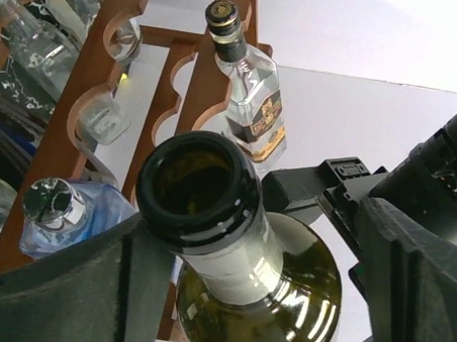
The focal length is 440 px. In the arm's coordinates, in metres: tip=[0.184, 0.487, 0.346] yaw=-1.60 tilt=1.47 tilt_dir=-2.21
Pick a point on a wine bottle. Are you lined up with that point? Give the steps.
Wine bottle: at (201, 193)
Spot straight below the gripper: left of the picture
Error right in the picture ≈ 0.001 m
Error up in the picture ≈ 0.028 m
Picture right, in the arm's axes = (cos(yaw), sin(yaw)) = (cos(-1.60), sin(-1.60)) = (-0.029, -1.000)
Picture up, in the arm's axes = (-sin(yaw), cos(yaw)) = (1.000, -0.029)
Move = error right × picture right + error up × picture up = 0.001 × (-0.029, -1.000) + 0.028 × (1.000, -0.029) = (0.028, -0.002) m
Goal = tip + move = (0.184, 0.487) + (0.028, -0.002) = (0.212, 0.485) m
Distance to move = √(0.028² + (-0.002)²) = 0.028 m
Lined up (within 0.02 m)? 0.028 ≥ 0.02, so no
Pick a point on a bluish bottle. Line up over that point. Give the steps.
Bluish bottle: at (70, 213)
Spot straight below the gripper: left of the picture
Error right in the picture ≈ -0.028 m, ignoring height (the point only appears right of the landing spot because of the viewpoint)
Error up in the picture ≈ -0.161 m
Picture right, in the arm's axes = (cos(yaw), sin(yaw)) = (cos(-1.60), sin(-1.60)) = (-0.029, -1.000)
Picture up, in the arm's axes = (-sin(yaw), cos(yaw)) = (1.000, -0.029)
Move = error right × picture right + error up × picture up = -0.028 × (-0.029, -1.000) + (-0.161) × (1.000, -0.029) = (-0.160, 0.033) m
Goal = tip + move = (0.184, 0.487) + (-0.160, 0.033) = (0.024, 0.520) m
Distance to move = √((-0.160)² + 0.033²) = 0.163 m
Already lined up (within 0.02 m)? 0.163 ≥ 0.02, so no
